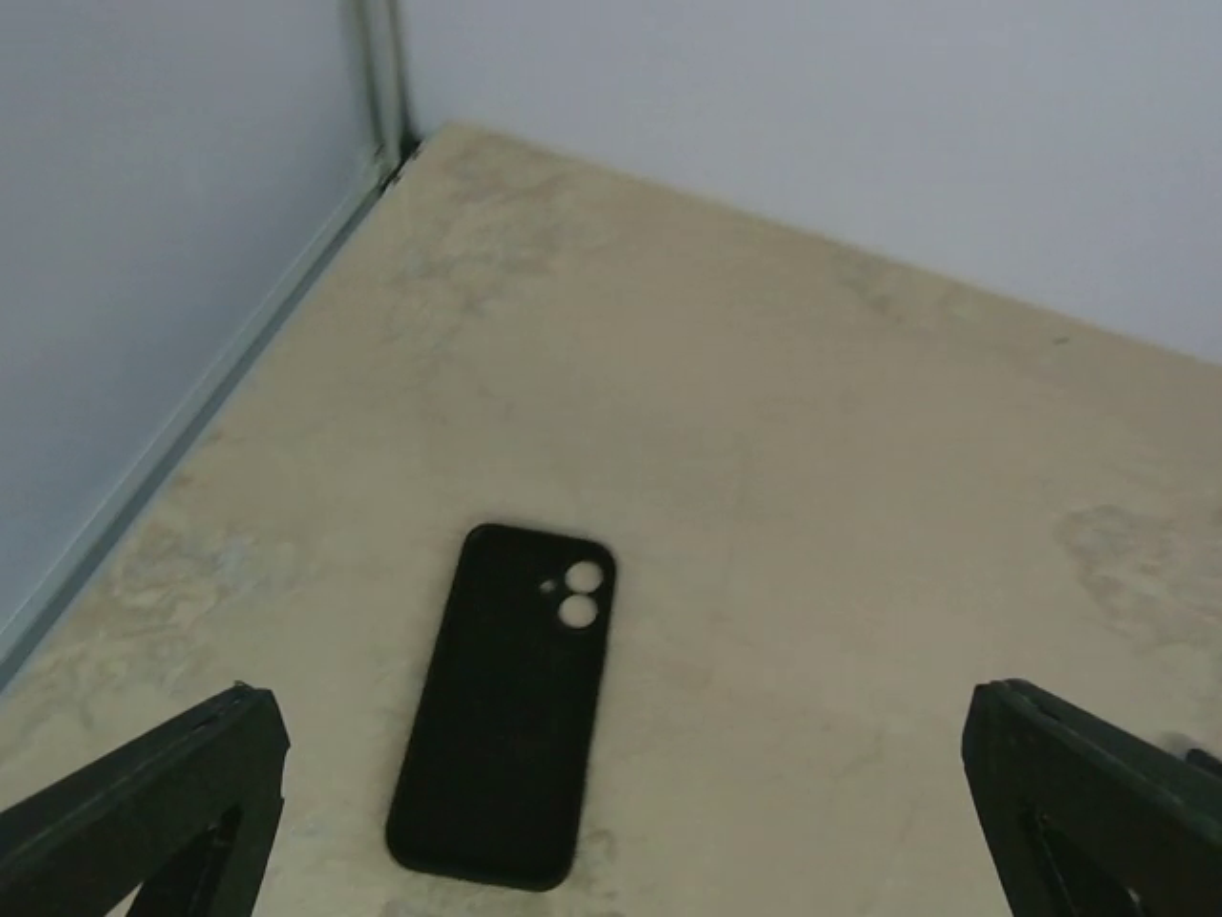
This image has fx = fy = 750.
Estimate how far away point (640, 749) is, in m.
0.326
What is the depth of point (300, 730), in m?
0.313
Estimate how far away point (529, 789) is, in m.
0.308
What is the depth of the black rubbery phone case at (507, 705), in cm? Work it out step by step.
True span ≈ 7.6 cm
Edges: (422, 689), (593, 722)
Span in pixels = sqrt((593 - 422)^2 + (722 - 689)^2) = 174 px
Depth = focal length * true span / span in pixels = 750 * 7.6 / 174 = 32.8 cm
